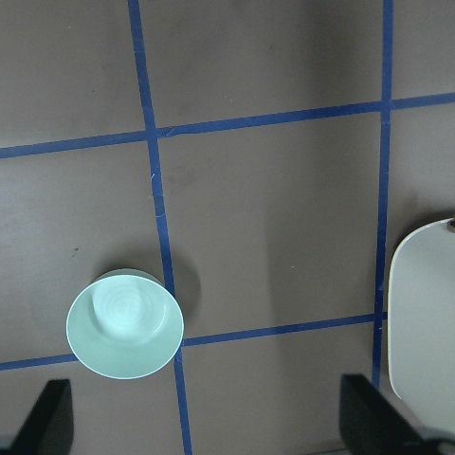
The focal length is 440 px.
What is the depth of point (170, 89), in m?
0.42
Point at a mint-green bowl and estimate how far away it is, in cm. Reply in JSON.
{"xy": [125, 319], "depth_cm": 48.8}
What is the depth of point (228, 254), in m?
0.47
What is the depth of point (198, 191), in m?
0.45
